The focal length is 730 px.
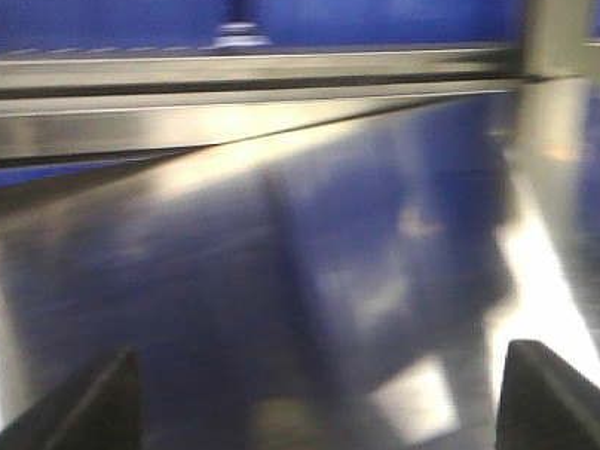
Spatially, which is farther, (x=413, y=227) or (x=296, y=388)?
(x=413, y=227)

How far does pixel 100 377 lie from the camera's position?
102 millimetres

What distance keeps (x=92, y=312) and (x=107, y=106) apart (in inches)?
8.79

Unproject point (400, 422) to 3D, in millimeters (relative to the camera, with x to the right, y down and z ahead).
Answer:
(56, 111, 413)

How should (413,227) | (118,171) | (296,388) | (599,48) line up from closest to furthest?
(296,388), (413,227), (118,171), (599,48)

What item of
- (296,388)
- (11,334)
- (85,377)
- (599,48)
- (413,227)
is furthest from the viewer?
(599,48)

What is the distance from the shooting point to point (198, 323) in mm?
485

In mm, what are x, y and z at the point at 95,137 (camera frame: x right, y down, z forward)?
(-175, -76, 636)

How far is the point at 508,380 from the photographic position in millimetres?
114

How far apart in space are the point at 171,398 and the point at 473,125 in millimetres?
425

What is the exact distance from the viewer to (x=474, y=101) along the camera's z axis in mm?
762

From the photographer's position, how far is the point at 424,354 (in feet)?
1.498

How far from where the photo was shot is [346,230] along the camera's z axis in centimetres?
56.9

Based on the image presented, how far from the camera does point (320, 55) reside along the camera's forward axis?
716mm

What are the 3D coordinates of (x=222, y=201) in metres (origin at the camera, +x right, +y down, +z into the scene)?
(-0.065, -0.020, 0.612)

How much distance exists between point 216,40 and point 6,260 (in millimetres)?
332

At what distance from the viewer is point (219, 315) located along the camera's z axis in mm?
490

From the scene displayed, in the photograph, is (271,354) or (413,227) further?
(413,227)

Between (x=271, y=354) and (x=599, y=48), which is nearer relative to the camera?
(x=271, y=354)

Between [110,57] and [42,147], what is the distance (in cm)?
11.6

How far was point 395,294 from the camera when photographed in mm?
504

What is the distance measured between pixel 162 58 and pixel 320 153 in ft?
0.550

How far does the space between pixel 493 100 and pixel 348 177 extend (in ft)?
0.728
